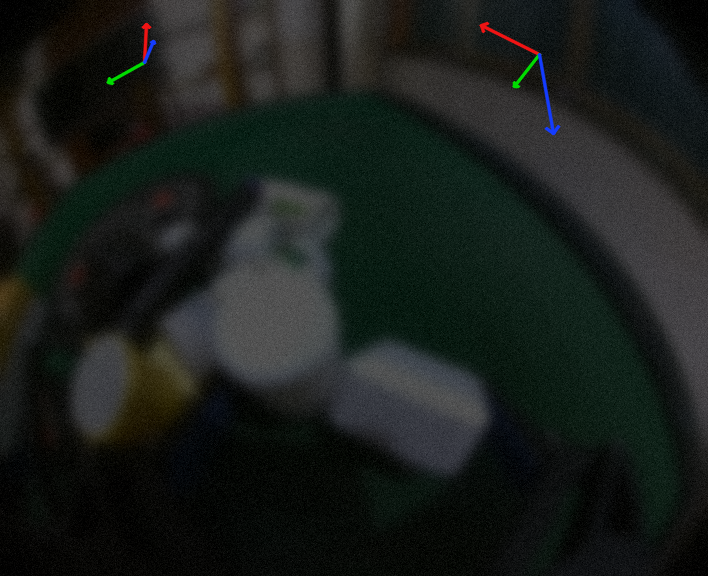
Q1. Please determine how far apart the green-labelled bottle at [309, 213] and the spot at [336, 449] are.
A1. 12.4 cm

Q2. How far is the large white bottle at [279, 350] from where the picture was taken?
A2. 6.9 cm

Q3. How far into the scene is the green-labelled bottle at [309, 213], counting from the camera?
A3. 15.0 cm

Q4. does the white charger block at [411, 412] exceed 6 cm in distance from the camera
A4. yes

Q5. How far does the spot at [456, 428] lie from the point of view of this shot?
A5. 7.4 cm

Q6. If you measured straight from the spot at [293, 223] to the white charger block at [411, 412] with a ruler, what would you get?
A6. 12.0 cm

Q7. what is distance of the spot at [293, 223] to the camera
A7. 15.2 cm

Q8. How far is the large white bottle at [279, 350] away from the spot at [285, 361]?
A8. 0.4 cm

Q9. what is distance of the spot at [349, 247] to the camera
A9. 18.1 cm

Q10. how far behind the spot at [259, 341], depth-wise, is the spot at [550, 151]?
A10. 60.6 cm

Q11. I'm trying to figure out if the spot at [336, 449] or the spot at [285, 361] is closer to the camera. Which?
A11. the spot at [285, 361]

